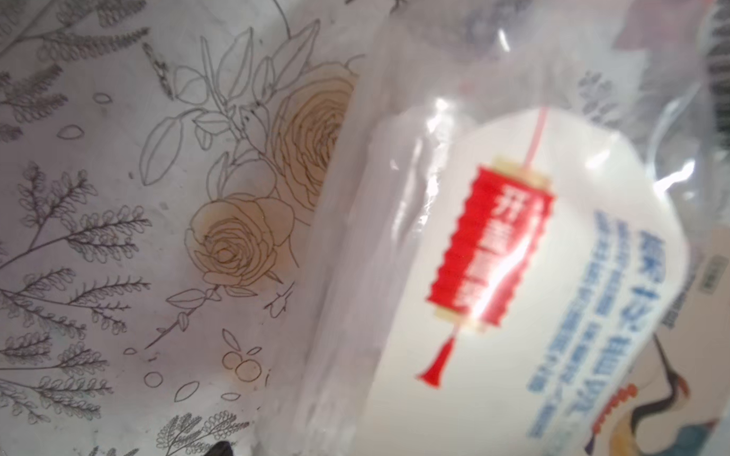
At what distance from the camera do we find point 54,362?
0.386 ft

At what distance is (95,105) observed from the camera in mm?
101

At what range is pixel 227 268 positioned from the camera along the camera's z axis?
0.366 ft

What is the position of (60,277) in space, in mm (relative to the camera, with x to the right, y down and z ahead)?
(-93, 15, 111)

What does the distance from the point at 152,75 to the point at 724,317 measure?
14.7cm

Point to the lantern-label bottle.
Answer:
(459, 310)

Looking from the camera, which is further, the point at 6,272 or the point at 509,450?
the point at 6,272

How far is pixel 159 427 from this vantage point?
0.407ft

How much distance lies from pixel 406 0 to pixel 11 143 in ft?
0.37

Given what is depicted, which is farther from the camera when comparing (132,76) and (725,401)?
(132,76)

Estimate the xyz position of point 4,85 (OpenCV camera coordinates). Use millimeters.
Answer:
(-94, -35, 99)

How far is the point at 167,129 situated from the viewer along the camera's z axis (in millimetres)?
102

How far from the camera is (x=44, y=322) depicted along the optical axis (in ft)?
0.38

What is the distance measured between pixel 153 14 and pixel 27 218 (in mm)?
67

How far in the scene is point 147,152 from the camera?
104 mm

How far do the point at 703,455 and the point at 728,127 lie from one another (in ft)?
0.27

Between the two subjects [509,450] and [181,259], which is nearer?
[509,450]

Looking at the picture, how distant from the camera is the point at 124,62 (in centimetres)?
9.9
